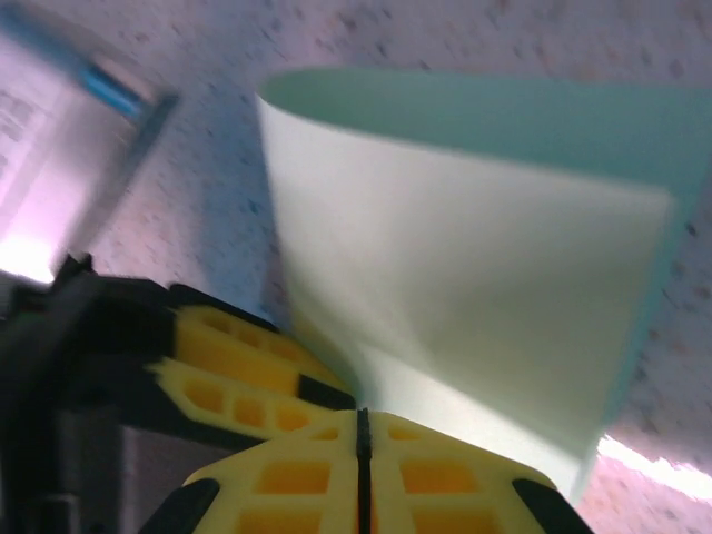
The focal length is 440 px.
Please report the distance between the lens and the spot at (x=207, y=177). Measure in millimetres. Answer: 166
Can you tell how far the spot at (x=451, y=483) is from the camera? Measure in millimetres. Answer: 72
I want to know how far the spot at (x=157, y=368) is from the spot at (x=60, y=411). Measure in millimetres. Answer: 21
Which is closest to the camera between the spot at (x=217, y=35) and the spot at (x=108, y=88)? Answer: spot at (x=108, y=88)
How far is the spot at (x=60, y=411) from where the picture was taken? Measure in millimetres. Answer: 83
